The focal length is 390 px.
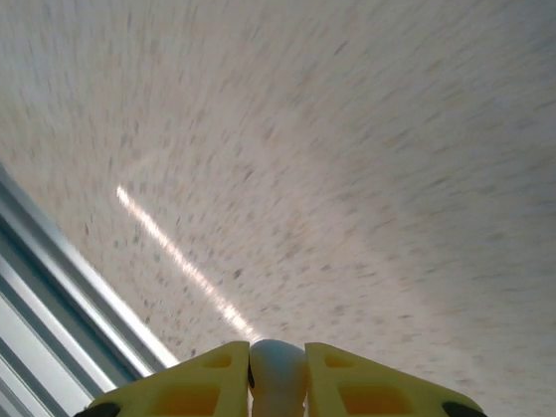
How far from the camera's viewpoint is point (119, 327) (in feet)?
0.74

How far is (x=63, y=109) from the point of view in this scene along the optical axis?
22.6 cm

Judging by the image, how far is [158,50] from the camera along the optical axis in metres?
0.22

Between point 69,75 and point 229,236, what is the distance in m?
0.13

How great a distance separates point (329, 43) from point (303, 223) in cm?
9.5

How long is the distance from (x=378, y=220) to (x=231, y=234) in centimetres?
8.0

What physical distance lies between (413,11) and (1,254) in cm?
27.2

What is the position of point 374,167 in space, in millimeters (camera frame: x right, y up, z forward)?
(50, 21, 204)

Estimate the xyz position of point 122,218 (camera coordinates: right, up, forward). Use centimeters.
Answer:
(-9.0, -0.6, 22.4)

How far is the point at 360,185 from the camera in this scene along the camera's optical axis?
205 millimetres

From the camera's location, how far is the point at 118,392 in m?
0.07

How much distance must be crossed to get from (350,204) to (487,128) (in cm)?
7.7

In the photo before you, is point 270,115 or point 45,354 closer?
point 270,115

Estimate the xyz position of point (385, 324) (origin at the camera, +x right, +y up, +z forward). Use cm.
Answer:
(5.7, -6.2, 20.7)

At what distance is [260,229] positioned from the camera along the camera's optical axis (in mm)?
213

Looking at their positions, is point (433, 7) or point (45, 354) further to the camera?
point (45, 354)

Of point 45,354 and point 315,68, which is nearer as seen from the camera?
point 315,68

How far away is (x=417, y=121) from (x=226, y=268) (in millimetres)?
128

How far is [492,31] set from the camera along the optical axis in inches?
7.63

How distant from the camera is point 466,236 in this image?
199 mm

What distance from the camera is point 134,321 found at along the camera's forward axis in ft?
0.74
